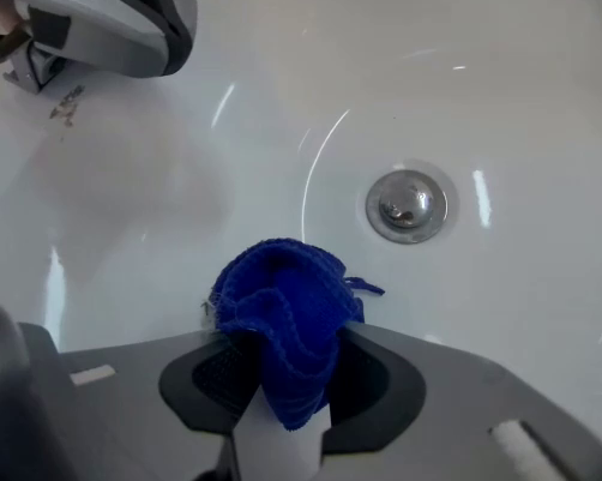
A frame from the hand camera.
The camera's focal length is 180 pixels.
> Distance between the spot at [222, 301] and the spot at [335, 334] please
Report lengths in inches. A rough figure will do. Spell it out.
two inches
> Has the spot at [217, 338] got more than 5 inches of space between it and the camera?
no
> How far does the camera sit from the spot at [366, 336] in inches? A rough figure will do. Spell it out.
three inches
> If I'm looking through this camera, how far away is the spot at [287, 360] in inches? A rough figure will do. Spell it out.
three inches
